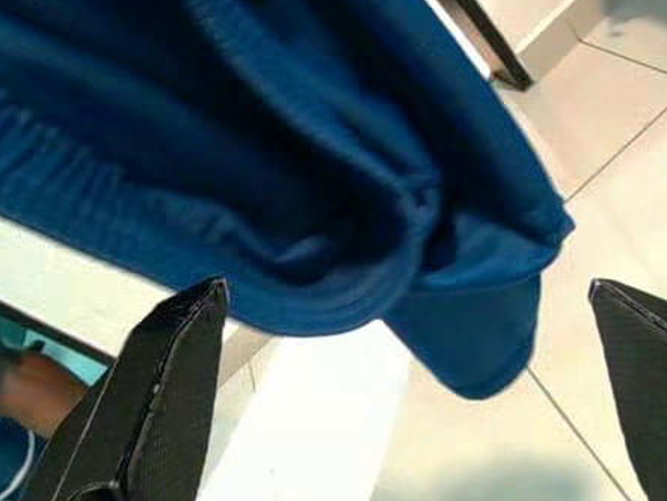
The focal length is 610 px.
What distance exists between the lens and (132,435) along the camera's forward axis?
0.073 m

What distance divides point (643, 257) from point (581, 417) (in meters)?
0.247

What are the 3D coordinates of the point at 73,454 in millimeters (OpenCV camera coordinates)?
(-31, 24, 74)

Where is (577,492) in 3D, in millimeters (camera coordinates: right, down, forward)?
(315, 312, 788)

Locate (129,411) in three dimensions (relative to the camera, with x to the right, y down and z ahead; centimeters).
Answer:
(-2.5, 2.0, 7.8)

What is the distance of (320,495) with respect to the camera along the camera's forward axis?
1058mm

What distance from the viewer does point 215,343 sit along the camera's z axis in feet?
0.345

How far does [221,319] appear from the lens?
0.109 metres

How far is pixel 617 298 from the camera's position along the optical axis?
10.4 centimetres

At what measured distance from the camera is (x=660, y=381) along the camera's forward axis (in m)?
0.087

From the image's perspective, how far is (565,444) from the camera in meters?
0.822

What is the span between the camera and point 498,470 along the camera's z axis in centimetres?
86.7

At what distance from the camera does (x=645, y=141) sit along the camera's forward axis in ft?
3.102
